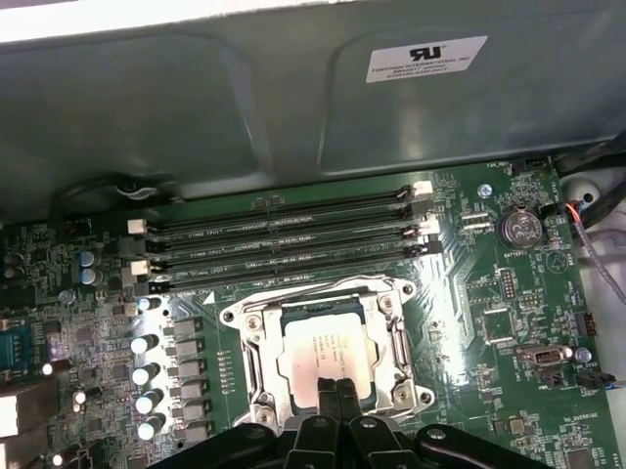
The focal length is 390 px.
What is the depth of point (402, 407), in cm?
19.3
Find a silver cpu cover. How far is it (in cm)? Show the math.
Position in the image: (355, 339)
Opposite edges: (245, 367), (407, 343)
Apparent size = √((407 − 245)² + (367 − 343)²) = 164 px
Physical size ≈ 8.3 cm
Distance = focal length × physical size / apparent size = 390 × 8.3 / 164 = 19.7 cm
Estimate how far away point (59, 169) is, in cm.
14.8
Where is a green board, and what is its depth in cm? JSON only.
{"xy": [490, 298], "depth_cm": 20.6}
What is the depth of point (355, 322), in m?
0.195
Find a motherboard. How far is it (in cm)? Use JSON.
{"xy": [174, 322], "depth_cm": 19.2}
